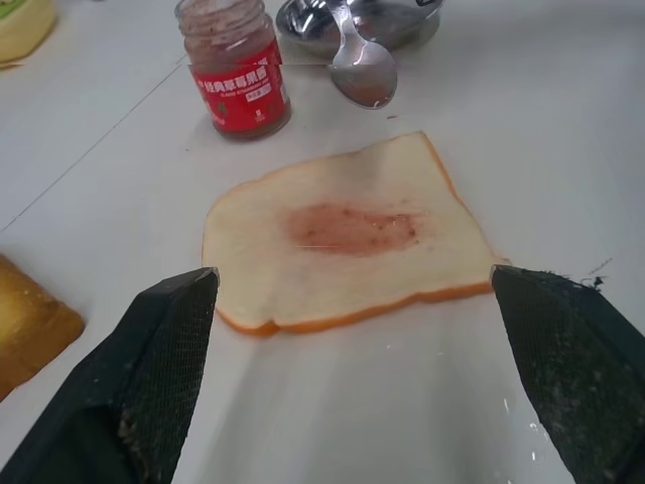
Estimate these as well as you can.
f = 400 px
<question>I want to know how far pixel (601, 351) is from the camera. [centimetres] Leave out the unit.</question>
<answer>6</answer>
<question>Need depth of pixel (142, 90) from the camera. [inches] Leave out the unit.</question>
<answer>14</answer>
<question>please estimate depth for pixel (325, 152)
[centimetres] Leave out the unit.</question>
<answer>25</answer>
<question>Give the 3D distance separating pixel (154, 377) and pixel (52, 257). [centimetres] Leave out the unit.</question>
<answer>22</answer>
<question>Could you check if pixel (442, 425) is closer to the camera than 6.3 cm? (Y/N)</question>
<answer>N</answer>
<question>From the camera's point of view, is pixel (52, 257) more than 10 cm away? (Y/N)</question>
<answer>Y</answer>
